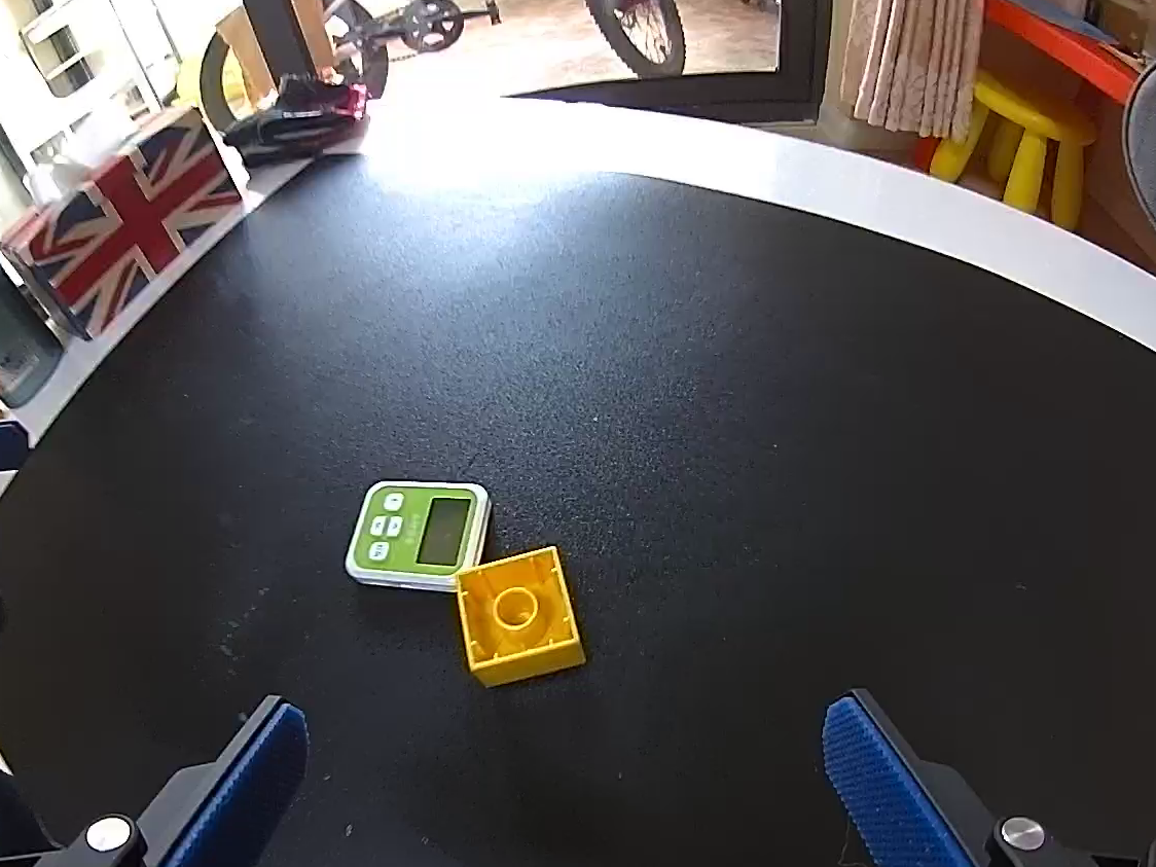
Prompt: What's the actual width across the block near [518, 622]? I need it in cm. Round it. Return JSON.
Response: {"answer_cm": 3}

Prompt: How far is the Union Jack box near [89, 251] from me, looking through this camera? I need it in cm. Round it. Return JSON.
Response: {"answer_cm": 31}

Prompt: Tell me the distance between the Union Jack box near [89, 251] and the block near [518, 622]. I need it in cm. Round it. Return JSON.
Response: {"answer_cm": 40}

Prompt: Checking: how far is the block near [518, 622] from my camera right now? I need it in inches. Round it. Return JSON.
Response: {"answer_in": 7}

